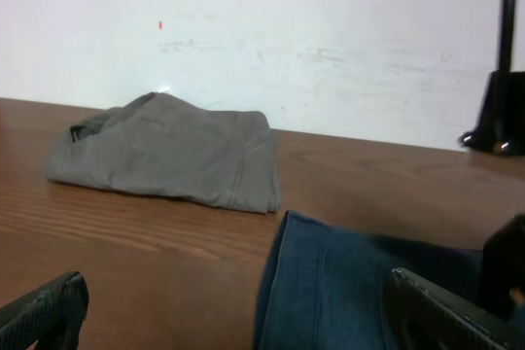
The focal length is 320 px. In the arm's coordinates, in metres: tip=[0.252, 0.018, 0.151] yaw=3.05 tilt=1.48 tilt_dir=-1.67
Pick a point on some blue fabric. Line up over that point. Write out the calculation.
Blue fabric: pixel (330, 262)
Spot straight below the gripper: below the image
Error right in the image ≈ 0.114 m
Error up in the image ≈ 0.166 m
Image right, in the arm's axes = (cos(yaw), sin(yaw)) = (cos(3.05), sin(3.05)) = (-0.996, 0.091)
Image up, in the arm's axes = (-sin(yaw), cos(yaw)) = (-0.091, -0.996)
Move = error right × image right + error up × image up = 0.114 × (-0.996, 0.091) + 0.166 × (-0.091, -0.996) = (-0.129, -0.155) m
New position = tip + move = (0.252, 0.018) + (-0.129, -0.155) = (0.123, -0.137) m
Distance to move = √((-0.129)² + (-0.155)²) = 0.202 m
Lined up before moving (within 0.02 m)? 0.202 ≥ 0.02, so no
